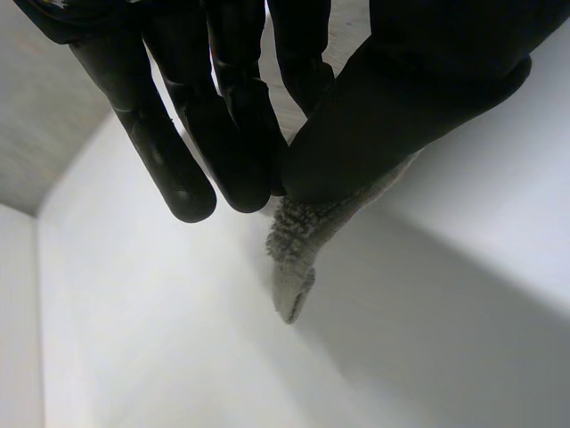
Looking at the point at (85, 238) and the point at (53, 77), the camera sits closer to the point at (85, 238).
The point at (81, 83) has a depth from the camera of 59 cm.
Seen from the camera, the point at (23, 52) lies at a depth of 54 cm.
